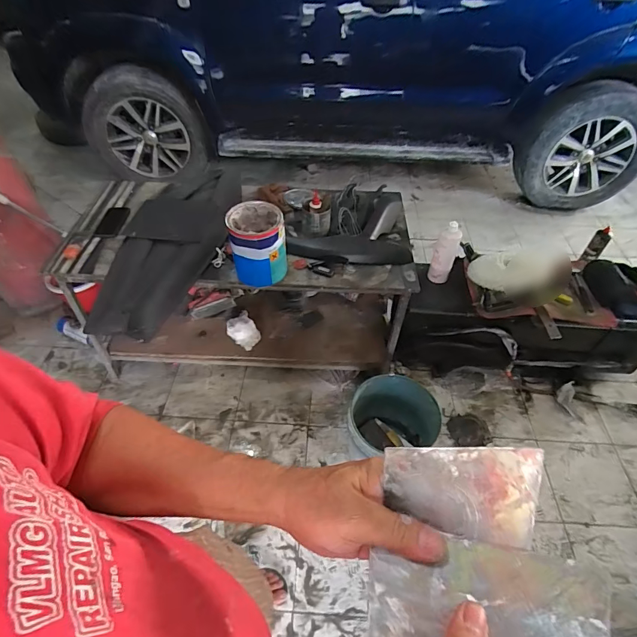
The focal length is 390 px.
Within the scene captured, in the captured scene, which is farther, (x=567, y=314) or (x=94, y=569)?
(x=567, y=314)

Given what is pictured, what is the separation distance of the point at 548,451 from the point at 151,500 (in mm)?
1707

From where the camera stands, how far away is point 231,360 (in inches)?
64.44

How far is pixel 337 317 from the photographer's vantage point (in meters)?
1.85

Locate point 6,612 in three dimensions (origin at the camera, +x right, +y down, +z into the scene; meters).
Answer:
(-0.133, 0.125, 0.166)

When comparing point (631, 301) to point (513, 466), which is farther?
point (631, 301)

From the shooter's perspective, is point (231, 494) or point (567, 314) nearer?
point (231, 494)

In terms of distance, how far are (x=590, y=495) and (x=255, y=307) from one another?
5.110ft

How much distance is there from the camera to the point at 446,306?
163.3 centimetres

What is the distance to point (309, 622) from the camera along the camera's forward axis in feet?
3.85

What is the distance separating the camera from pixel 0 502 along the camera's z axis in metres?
0.19

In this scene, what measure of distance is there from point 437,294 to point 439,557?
1492mm

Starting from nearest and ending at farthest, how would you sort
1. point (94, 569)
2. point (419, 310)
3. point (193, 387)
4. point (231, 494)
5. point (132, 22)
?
1. point (94, 569)
2. point (231, 494)
3. point (419, 310)
4. point (193, 387)
5. point (132, 22)

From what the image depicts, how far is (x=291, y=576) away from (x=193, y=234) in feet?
3.90

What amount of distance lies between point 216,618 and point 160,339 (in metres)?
1.50

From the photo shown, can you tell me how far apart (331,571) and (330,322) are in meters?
0.98

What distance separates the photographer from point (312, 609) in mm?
1196

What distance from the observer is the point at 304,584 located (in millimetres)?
1233

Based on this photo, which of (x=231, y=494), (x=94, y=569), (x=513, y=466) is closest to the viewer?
(x=94, y=569)

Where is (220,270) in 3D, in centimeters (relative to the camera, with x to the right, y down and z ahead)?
(-32.3, -15.6, 127.9)

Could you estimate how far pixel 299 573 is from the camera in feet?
4.10

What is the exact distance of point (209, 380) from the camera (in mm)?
1730

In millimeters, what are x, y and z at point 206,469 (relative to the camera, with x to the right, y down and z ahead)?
(-93, 125, 323)
